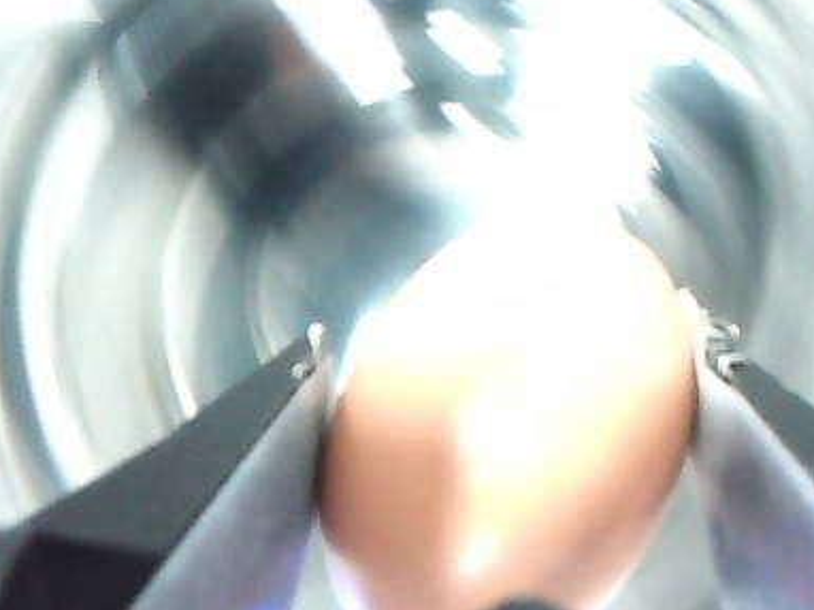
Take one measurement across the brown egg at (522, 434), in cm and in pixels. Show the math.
Actual size ~ 4.5 cm
Endpoints: (329, 440), (689, 430)
Size in the image = sqrt((689 - 329)**2 + (440 - 430)**2) = 360 px
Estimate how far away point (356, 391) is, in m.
0.120
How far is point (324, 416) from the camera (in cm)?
12.4
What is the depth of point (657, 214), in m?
0.346
